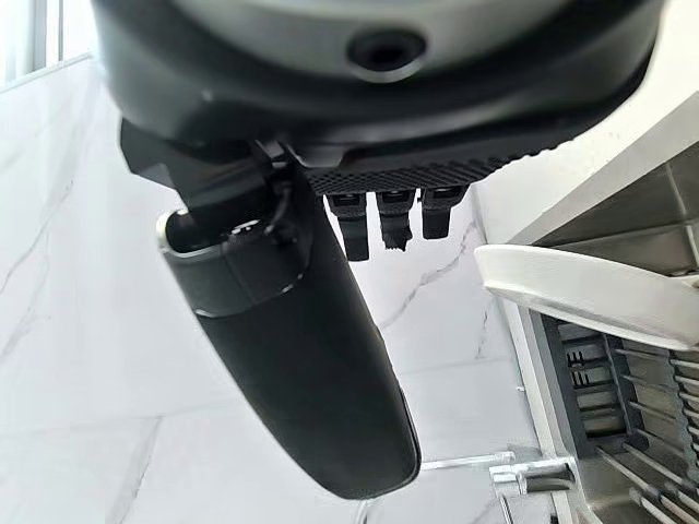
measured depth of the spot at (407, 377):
57.1cm
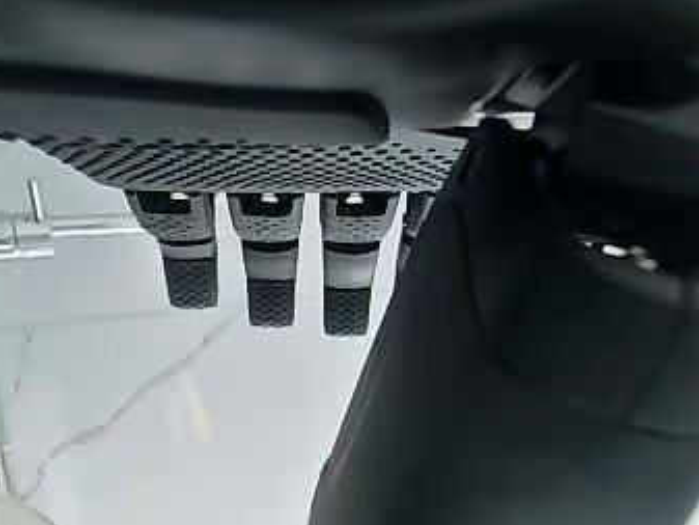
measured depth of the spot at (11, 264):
71.4cm
